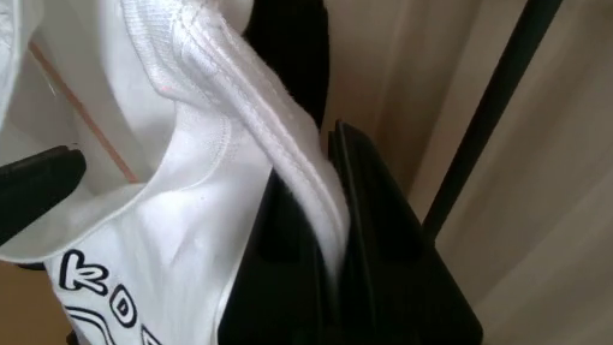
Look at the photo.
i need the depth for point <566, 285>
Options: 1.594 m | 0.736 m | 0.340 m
0.736 m
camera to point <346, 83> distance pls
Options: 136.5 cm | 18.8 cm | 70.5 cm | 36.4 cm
70.5 cm
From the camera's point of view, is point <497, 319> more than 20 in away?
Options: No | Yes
Yes
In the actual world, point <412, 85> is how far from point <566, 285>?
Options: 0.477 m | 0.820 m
0.477 m
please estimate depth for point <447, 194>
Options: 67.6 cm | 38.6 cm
38.6 cm
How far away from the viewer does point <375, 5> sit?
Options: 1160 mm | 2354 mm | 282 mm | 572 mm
572 mm
